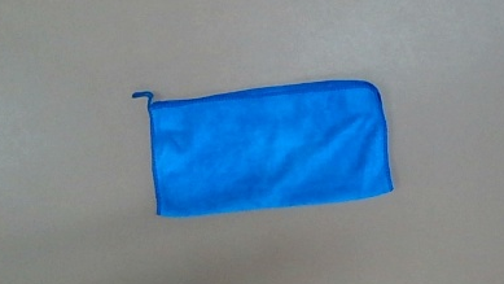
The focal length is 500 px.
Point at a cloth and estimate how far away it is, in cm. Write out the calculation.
Position in the image: (306, 144)
Edges: (152, 154), (387, 133)
Apparent size = √((387 − 152)² + (154 − 133)²) = 236 px
Physical size ≈ 29.4 cm
Depth = focal length × physical size ÷ apparent size = 500 × 29.4 ÷ 236 = 62.3 cm
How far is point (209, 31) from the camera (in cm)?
61.4
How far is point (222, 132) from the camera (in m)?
0.63
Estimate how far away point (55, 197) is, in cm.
62.9
